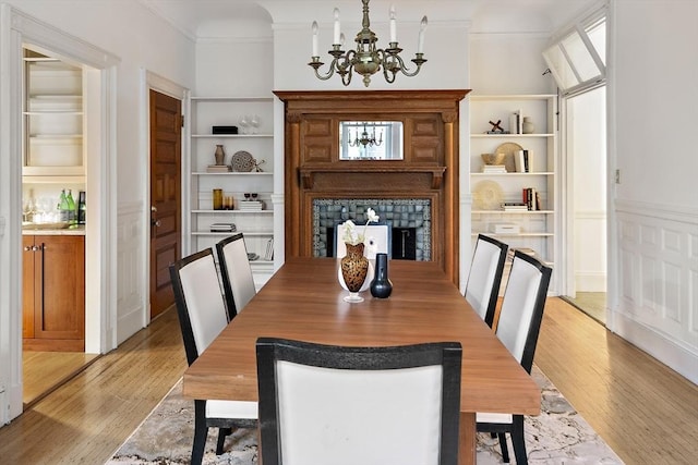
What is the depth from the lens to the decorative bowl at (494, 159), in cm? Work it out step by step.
Edges: (480, 157), (505, 157)
True span across the view ≈ 25.9 cm
Apparent span = 505 − 480 = 25 px
Focal length ≈ 550 px
Depth = focal length × true span / apparent span = 550 × 25.9 / 25 = 569.8 cm
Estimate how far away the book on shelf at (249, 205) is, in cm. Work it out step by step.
Edges: (237, 205), (264, 205)
True span across the view ≈ 29.2 cm
Apparent span = 264 − 237 = 27 px
Depth = focal length × true span / apparent span = 550 × 29.2 / 27 = 594.8 cm
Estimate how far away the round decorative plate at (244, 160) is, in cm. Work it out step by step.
Edges: (230, 160), (255, 160)
True span across the view ≈ 27.4 cm
Apparent span = 255 − 230 = 25 px
Depth = focal length × true span / apparent span = 550 × 27.4 / 25 = 602.8 cm
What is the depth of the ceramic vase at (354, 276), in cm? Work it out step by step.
Edges: (354, 244), (354, 303)
True span across the view ≈ 25.2 cm
Apparent span = 303 − 244 = 59 px
Depth = focal length × true span / apparent span = 550 × 25.2 / 59 = 234.9 cm
